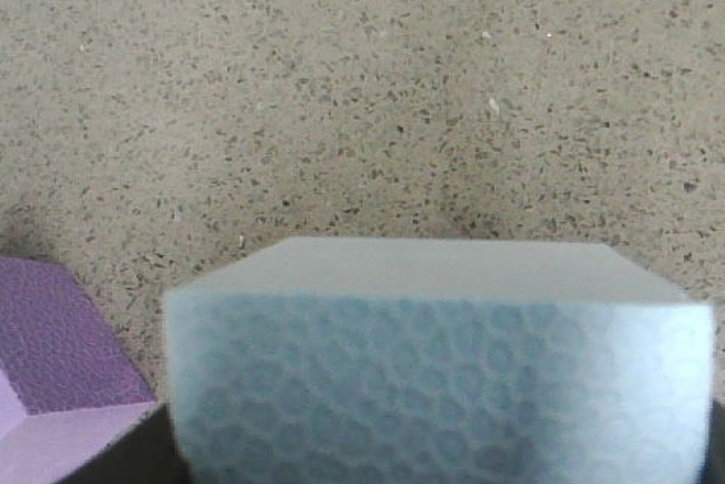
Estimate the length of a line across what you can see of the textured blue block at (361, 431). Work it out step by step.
Physical size ≈ 5.9 cm
Endpoints: (176, 431), (706, 431)
Apparent size = 706 − 176 = 530 px
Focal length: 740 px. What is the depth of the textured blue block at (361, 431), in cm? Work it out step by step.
Depth = focal length × physical size / apparent size = 740 × 5.9 / 530 = 8.2 cm
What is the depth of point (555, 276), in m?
0.098
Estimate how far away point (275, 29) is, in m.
0.263
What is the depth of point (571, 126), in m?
0.237
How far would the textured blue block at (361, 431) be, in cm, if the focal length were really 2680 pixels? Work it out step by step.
Depth = focal length × physical size / apparent size = 2680 × 5.9 / 530 = 29.8 cm
